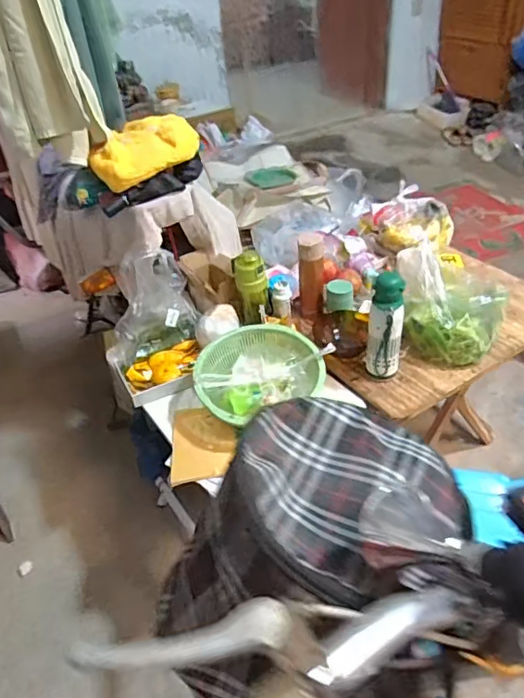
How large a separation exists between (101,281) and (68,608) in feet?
2.843

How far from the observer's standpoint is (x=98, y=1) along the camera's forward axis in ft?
4.197

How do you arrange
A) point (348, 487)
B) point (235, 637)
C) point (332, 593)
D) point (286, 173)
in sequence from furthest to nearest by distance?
point (286, 173)
point (348, 487)
point (332, 593)
point (235, 637)

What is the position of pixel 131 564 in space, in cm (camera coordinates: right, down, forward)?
(-37.6, 61.8, 151.3)

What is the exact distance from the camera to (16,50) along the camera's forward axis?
101.1cm

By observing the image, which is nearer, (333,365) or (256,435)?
(256,435)

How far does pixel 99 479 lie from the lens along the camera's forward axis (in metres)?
1.583

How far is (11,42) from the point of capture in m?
1.002

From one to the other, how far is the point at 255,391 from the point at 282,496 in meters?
0.603

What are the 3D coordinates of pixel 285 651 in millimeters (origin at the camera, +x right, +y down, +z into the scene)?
(13, 162, 282)

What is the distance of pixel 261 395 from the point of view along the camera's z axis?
1.048 m

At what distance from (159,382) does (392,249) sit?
80.7cm

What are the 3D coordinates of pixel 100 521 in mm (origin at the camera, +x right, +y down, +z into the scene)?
(-466, 498, 1522)

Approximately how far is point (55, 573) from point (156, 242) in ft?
3.085

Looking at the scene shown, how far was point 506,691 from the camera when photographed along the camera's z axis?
1.155 meters

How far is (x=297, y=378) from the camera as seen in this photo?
1.094 metres

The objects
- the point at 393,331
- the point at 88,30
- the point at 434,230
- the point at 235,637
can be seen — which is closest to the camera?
the point at 235,637

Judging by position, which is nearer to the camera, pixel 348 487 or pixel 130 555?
pixel 348 487

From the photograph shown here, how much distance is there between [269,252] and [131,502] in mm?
873

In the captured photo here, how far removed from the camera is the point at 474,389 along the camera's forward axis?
2.012 meters

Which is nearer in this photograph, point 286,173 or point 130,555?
point 130,555

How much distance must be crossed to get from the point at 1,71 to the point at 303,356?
0.815 metres

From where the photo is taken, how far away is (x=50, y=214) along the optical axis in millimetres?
1812
